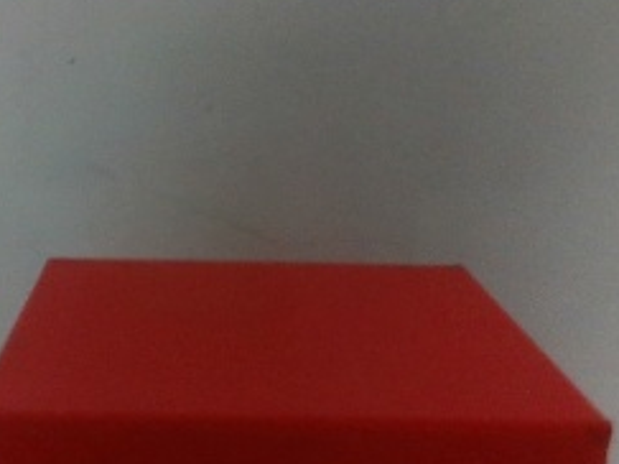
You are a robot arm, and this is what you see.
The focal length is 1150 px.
Is distance camera to the point at (x=95, y=299) smaller than 5.1cm?
no
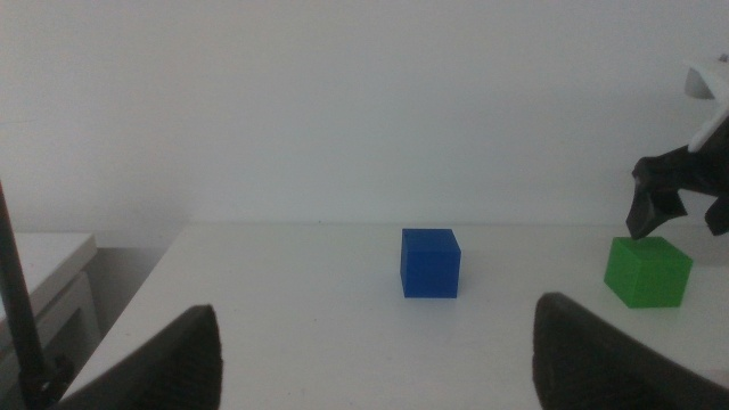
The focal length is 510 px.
Is distance camera to the point at (x=300, y=222) smaller than 30cm?
no
